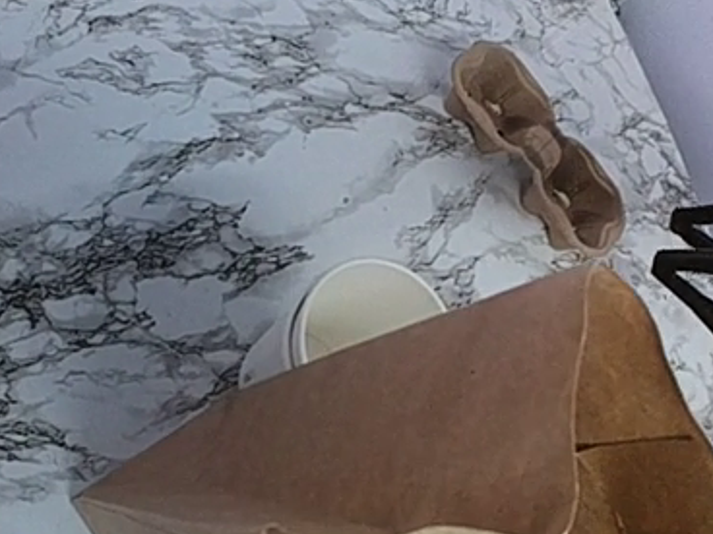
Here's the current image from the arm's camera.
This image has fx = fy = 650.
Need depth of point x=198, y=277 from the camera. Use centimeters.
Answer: 41.1 centimeters
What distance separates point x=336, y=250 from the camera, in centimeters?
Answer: 46.7 centimeters
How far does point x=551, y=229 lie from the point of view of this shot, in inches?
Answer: 22.4 inches
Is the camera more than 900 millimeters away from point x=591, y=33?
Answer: No
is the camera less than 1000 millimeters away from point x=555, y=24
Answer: Yes
